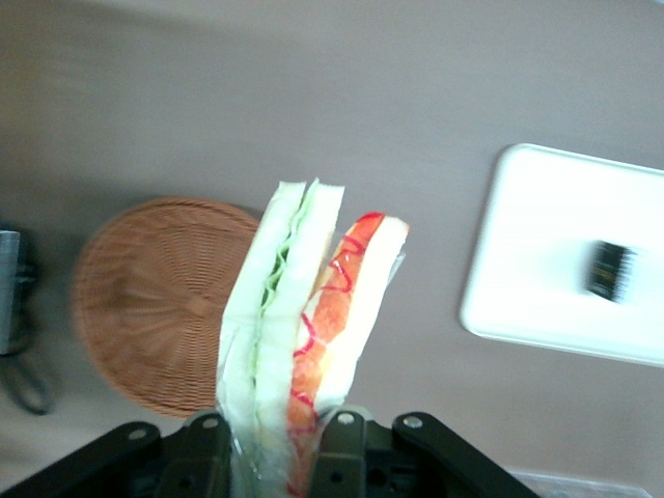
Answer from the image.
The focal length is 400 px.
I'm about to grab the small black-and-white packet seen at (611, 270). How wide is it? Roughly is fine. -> 2 inches.
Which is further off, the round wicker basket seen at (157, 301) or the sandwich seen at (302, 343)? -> The round wicker basket.
